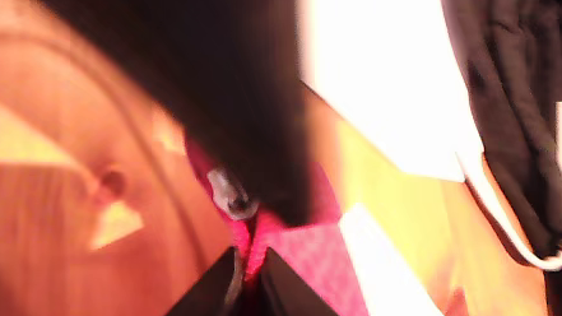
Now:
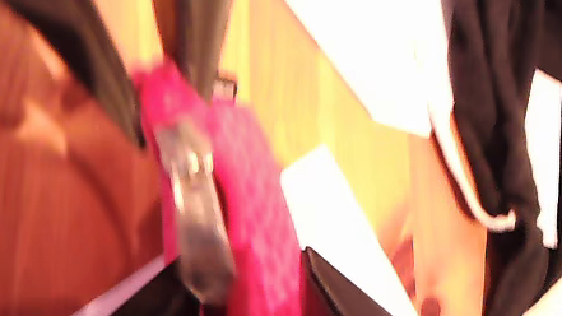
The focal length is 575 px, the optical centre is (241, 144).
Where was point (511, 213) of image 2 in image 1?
[561, 251]
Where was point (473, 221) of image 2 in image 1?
[524, 264]
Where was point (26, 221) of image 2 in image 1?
out of view
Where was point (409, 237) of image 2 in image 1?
[459, 289]
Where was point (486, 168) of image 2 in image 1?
[529, 207]
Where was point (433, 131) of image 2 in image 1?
[466, 177]
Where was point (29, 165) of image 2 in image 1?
[70, 264]
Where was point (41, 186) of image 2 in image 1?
[82, 283]
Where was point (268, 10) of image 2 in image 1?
hidden
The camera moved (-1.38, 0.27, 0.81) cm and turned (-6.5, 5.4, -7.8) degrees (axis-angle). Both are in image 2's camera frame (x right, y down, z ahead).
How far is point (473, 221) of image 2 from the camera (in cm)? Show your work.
In image 1: (524, 264)
Lens distortion: small
Corrected for the turn = (524, 264) rotated by (6.5, -5.4, 7.8) degrees = (442, 225)
Disparity in x = 442 − 473 = -31 px
Pixels from centre = 442 − 241 = 201 px
Depth = (focal length × move right − pixels from centre × move ahead) ÷ disparity = (575 × (-1.38) − 201 × 0.81) ÷ (-31) = (-793.5 − 162.81) ÷ (-31) = -956.31 ÷ (-31) = 30.8 cm
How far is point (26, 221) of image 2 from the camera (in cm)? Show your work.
In image 1: out of view, so can't triangulate
Estimated depth ≈ 20.6 cm
